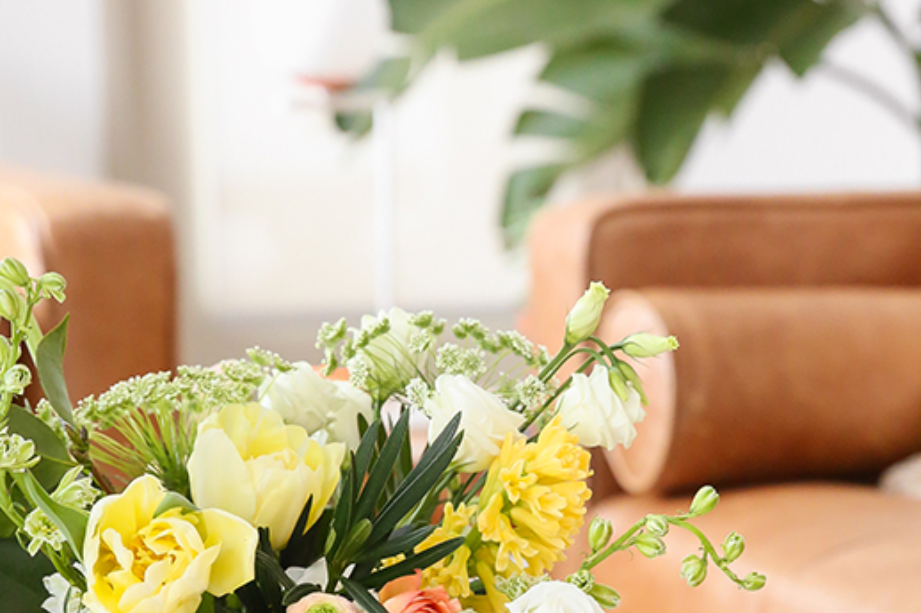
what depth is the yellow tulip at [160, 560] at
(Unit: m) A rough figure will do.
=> 1.5m.
